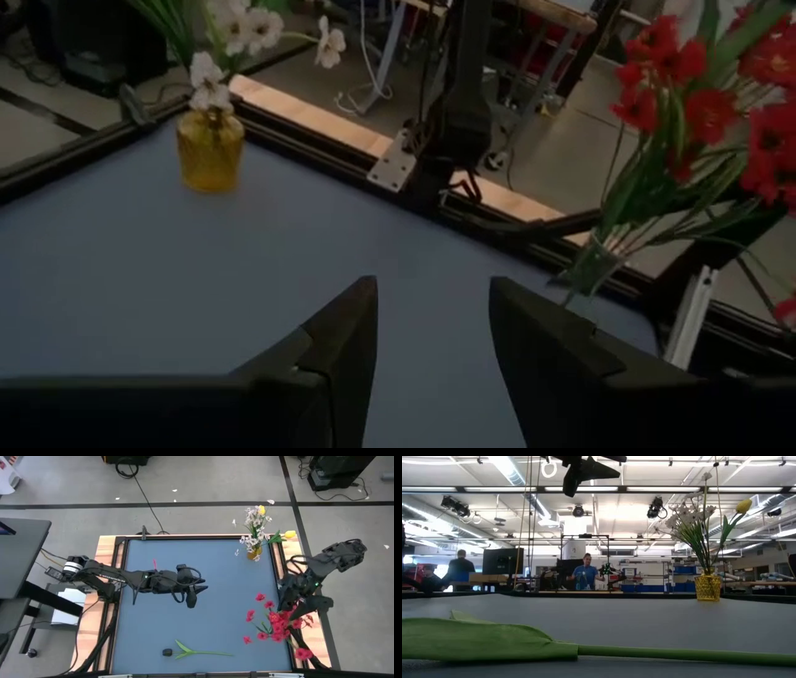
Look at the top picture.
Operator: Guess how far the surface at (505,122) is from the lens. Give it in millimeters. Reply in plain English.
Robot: The surface at (505,122) appears at a camera distance of 3173 mm.
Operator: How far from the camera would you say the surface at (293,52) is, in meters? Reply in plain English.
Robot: The z-distance from the camera to the surface at (293,52) is 3.163 m.
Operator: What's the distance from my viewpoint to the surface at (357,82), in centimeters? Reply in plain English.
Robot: Measured from the camera, the surface at (357,82) is 306.9 cm away.
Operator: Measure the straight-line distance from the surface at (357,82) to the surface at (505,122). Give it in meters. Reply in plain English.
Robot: The distance separating the surface at (357,82) and the surface at (505,122) is roughly 1.194 m.
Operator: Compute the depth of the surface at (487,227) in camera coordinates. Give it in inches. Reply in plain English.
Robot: The surface at (487,227) lies at roughly 22.2 in from the camera.
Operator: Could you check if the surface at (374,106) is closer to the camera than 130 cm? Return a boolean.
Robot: False
